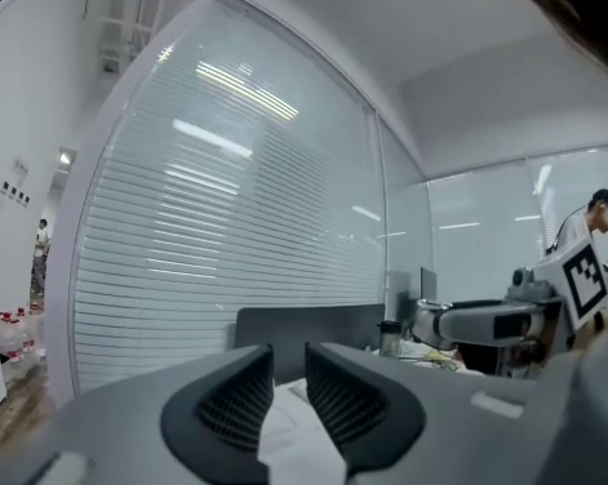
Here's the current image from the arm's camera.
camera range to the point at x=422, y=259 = 1.516m
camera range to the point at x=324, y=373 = 0.087m
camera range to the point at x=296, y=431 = 0.302m
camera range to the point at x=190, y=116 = 0.413m
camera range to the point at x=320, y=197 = 0.729m
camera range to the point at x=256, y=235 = 0.527m
